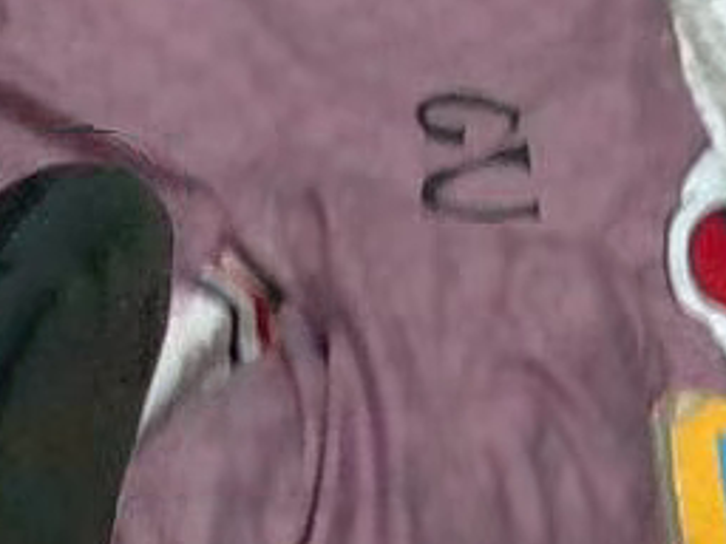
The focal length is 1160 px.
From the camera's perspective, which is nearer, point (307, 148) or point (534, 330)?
point (534, 330)

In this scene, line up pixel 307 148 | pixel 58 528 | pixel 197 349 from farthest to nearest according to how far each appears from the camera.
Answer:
pixel 307 148
pixel 197 349
pixel 58 528

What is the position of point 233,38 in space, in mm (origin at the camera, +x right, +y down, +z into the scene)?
(-52, -96, 470)

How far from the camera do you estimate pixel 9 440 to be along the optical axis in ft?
0.232

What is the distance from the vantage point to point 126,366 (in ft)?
0.315

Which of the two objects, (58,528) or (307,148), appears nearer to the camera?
(58,528)

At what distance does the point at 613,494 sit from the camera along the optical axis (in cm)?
31.0

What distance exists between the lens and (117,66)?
0.446 m

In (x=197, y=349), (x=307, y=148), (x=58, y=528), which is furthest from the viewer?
(x=307, y=148)

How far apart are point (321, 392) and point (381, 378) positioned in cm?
1.6

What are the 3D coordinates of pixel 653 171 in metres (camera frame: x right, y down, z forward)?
(0.110, -0.038, 0.427)

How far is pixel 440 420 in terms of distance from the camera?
296 millimetres

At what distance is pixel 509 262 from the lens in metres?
0.345

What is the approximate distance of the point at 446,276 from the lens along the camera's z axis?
33.9cm

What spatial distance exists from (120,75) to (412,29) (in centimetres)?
12.7

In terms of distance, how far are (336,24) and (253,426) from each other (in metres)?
0.247

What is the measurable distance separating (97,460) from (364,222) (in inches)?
10.56

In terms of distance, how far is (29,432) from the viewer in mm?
74

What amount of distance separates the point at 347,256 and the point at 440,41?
0.180m

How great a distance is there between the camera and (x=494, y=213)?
0.399 m

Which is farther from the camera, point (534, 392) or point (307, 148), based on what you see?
point (307, 148)

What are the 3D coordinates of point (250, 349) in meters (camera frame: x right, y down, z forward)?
(-0.029, 0.020, 0.314)

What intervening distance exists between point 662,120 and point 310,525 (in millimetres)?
252
